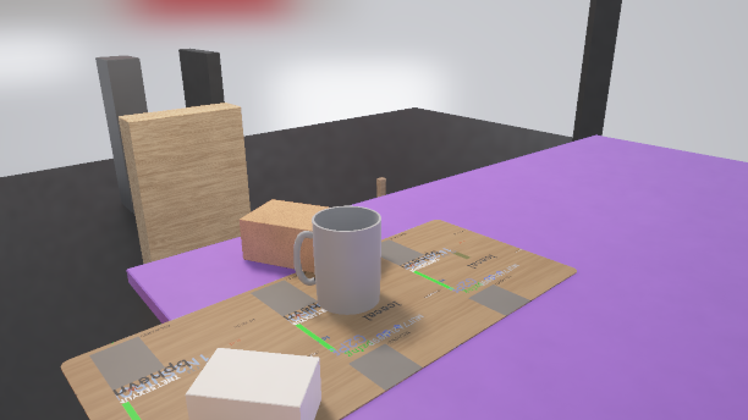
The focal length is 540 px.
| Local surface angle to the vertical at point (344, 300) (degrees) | 2 |
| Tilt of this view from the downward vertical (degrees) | 69 |
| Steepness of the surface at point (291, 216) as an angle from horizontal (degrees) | 0 |
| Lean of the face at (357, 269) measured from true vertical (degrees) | 1 |
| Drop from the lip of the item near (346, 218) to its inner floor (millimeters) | 117 |
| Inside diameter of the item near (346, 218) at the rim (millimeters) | 89 |
